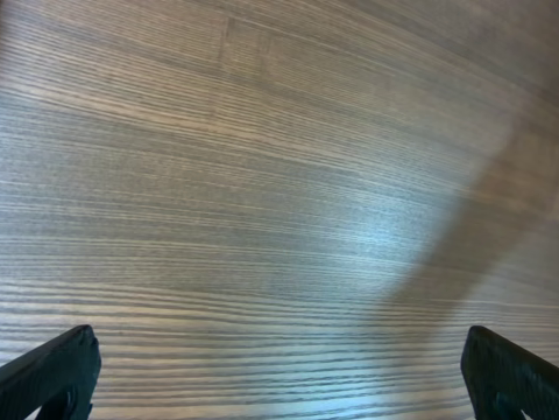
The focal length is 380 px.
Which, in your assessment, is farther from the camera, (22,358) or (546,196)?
(546,196)

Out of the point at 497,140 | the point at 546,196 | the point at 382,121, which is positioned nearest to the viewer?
the point at 382,121

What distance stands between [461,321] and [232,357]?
0.278 metres

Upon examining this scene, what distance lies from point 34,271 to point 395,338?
0.332 metres

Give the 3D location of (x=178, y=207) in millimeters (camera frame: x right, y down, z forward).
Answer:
(-77, -2, 292)

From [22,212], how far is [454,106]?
411 mm

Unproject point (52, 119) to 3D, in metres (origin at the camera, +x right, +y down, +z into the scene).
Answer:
(-0.152, -0.060, 0.253)

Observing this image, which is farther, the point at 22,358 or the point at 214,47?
the point at 214,47

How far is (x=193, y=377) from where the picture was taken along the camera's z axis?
0.999 feet

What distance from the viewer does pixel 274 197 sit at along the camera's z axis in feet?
1.066

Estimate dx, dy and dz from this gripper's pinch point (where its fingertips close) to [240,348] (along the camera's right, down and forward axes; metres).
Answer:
(-0.033, 0.083, 0.225)

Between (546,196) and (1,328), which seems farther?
(546,196)

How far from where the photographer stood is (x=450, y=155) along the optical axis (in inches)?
16.16

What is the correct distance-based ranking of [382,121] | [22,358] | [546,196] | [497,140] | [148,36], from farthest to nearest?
[546,196]
[497,140]
[382,121]
[148,36]
[22,358]

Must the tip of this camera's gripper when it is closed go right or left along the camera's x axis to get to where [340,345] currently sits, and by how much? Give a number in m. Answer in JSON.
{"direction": "right", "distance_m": 0.059}

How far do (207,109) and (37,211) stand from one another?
5.49 inches

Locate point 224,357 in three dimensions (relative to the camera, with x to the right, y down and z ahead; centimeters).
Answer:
(-4.6, 12.3, 31.4)

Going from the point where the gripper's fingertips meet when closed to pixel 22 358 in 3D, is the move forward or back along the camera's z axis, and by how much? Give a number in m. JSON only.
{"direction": "back", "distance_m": 0.021}

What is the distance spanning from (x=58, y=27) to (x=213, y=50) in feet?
0.346

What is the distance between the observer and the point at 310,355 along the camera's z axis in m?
0.350

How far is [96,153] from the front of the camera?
0.265 meters

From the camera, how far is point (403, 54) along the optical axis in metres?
0.375

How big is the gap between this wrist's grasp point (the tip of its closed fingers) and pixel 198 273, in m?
0.216

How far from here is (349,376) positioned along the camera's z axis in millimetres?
371

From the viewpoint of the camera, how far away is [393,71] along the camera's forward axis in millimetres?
371

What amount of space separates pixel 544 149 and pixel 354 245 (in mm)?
317

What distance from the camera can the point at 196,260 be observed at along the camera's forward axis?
0.984ft
